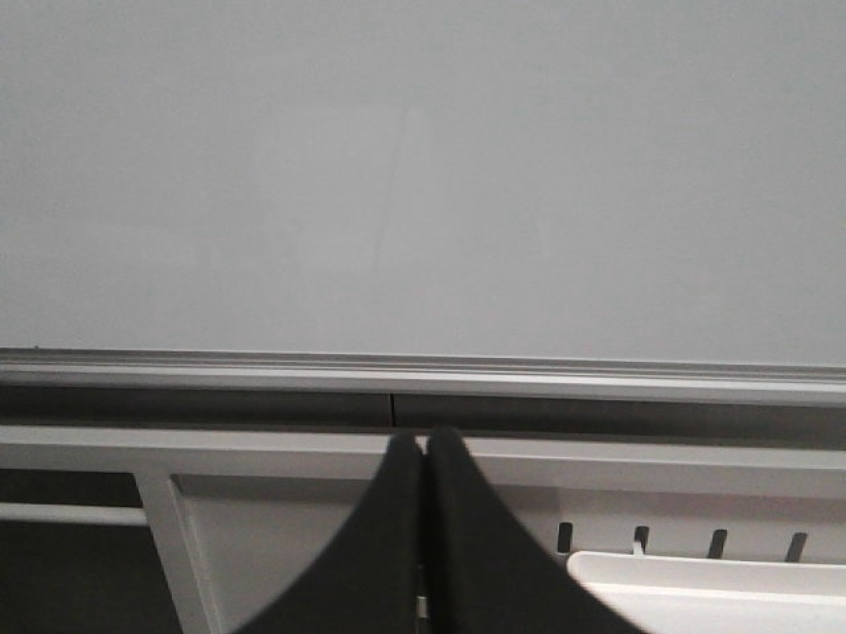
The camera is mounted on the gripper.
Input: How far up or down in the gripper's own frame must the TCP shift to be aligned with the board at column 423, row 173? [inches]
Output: 1.0in up
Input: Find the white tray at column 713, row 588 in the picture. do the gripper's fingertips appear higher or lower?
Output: higher
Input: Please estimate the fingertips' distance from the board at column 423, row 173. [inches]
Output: 6.9in
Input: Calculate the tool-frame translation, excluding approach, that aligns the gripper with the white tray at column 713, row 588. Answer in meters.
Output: 0.160m to the right and 0.205m down
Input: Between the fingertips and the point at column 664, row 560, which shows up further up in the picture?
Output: the fingertips
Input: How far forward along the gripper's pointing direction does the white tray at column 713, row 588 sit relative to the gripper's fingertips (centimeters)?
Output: 18.3cm
